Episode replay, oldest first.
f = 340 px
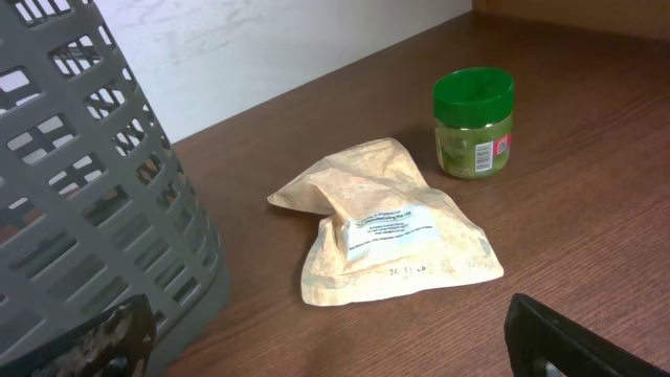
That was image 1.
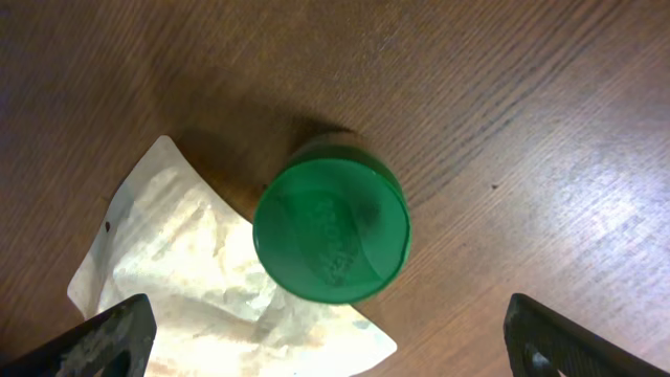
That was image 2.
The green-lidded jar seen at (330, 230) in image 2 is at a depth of 14 cm.
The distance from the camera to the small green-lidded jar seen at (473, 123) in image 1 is 28 cm.
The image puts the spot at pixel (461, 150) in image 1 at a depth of 31 cm.
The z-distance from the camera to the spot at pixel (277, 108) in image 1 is 58 cm.
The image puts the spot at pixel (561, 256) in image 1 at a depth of 25 cm.
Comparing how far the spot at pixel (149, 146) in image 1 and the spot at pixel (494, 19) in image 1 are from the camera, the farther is the spot at pixel (494, 19) in image 1.
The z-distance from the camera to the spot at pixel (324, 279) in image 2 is 15 cm.
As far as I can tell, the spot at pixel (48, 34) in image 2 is 20 cm from the camera.
